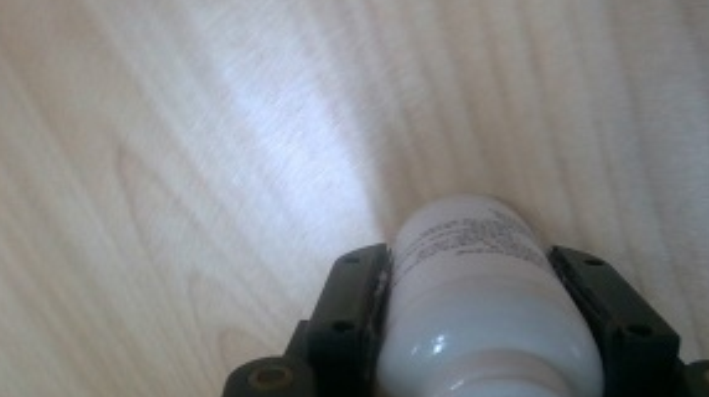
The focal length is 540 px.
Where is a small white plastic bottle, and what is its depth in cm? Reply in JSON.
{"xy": [489, 361], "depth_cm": 6.6}
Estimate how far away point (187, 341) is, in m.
0.13
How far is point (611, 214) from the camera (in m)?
0.11
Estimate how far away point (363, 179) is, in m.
0.11
